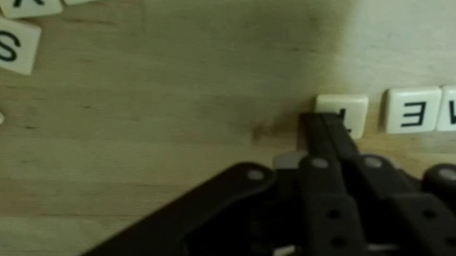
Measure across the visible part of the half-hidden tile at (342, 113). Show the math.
Actual size ≈ 2.0 cm
Edge pixels: (314, 108), (365, 118)
Apparent size = √((365 - 314)² + (118 - 108)²) = 52 px
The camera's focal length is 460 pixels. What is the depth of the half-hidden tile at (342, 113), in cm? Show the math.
Depth = focal length · actual size / apparent size = 460 · 2.0 / 52 = 17.7 cm
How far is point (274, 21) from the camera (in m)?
0.15
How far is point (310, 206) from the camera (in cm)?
9.9
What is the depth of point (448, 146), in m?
0.18
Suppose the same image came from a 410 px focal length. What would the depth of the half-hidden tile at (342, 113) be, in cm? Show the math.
Depth = focal length · actual size / apparent size = 410 · 2.0 / 52 = 15.8 cm
